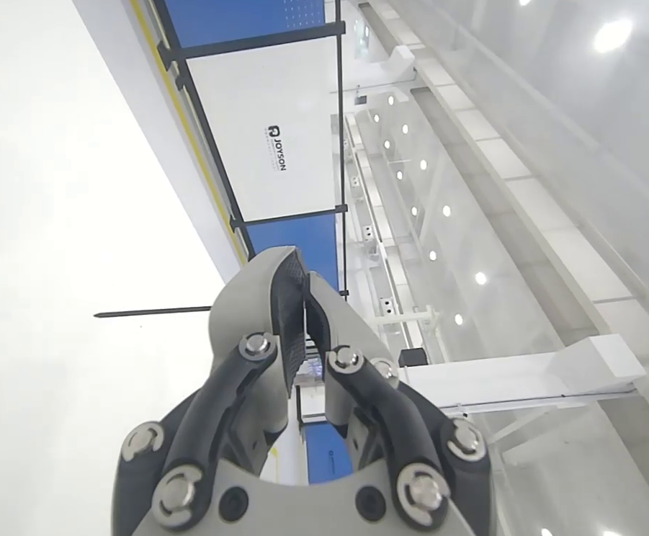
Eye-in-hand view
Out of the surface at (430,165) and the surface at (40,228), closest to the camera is the surface at (40,228).
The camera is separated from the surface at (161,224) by 41 cm.
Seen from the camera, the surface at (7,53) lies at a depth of 21 cm.
